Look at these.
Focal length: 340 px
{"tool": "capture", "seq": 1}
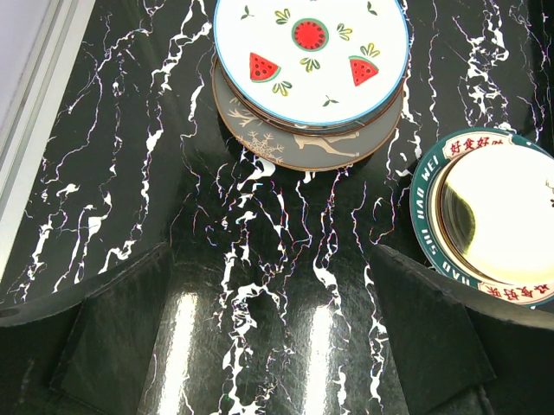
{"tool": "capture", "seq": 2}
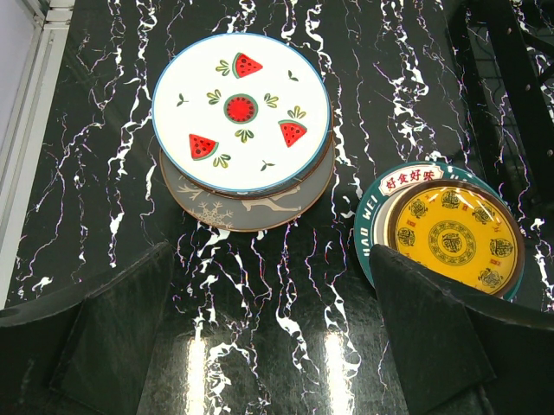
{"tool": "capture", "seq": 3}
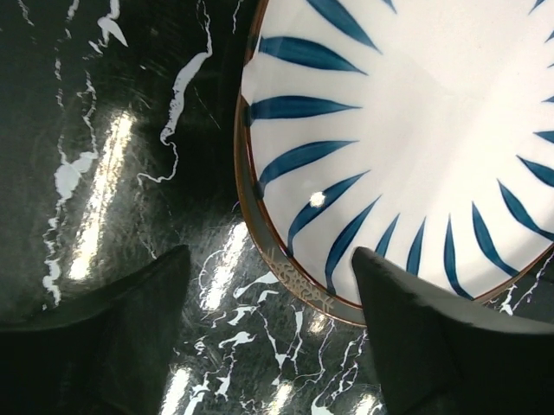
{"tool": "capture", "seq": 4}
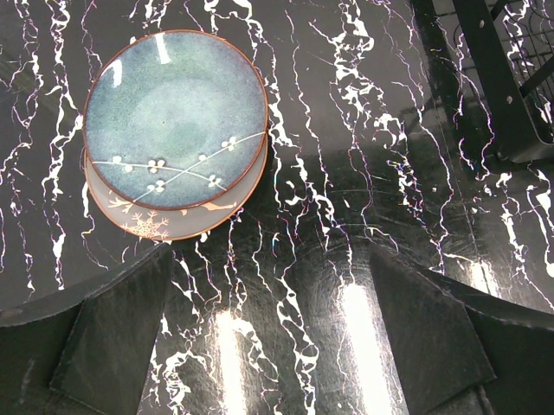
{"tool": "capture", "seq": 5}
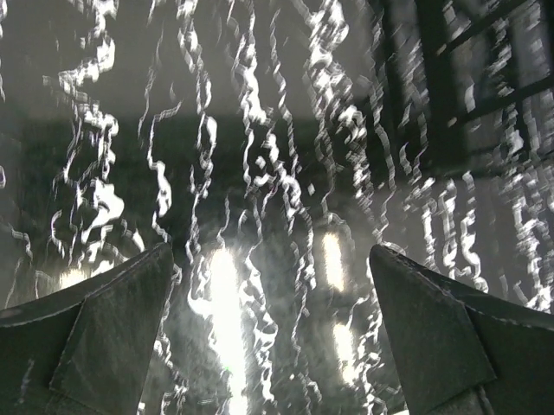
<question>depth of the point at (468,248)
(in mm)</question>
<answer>The depth is 487 millimetres.</answer>
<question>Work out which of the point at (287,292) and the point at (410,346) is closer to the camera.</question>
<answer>The point at (410,346) is closest.</answer>
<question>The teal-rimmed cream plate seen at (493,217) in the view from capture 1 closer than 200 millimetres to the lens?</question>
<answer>No</answer>
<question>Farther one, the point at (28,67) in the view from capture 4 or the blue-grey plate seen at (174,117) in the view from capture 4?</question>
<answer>The point at (28,67) in the view from capture 4, by depth.</answer>
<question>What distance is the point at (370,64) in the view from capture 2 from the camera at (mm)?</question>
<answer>Approximately 505 millimetres.</answer>
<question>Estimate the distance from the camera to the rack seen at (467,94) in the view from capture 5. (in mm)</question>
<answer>Its depth is about 418 millimetres.</answer>
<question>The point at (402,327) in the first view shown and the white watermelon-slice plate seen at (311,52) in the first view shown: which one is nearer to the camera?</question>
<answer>The point at (402,327) in the first view shown is closer to the camera.</answer>
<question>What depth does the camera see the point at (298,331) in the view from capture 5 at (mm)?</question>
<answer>381 millimetres or so.</answer>
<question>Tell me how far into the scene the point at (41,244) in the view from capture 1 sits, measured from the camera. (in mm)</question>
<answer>About 337 millimetres.</answer>
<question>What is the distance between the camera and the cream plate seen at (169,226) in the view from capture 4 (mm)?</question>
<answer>368 millimetres.</answer>
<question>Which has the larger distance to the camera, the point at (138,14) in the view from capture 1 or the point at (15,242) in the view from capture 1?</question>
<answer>The point at (138,14) in the view from capture 1, I'd say.</answer>
